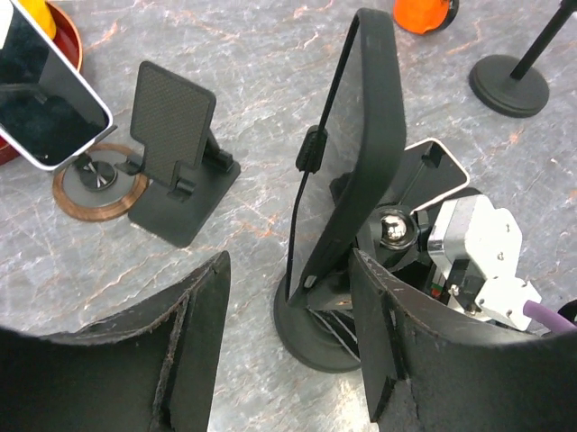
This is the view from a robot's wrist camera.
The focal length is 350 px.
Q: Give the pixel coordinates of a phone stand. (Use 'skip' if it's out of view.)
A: (311, 337)
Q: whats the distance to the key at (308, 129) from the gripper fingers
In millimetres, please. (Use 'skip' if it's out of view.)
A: skip
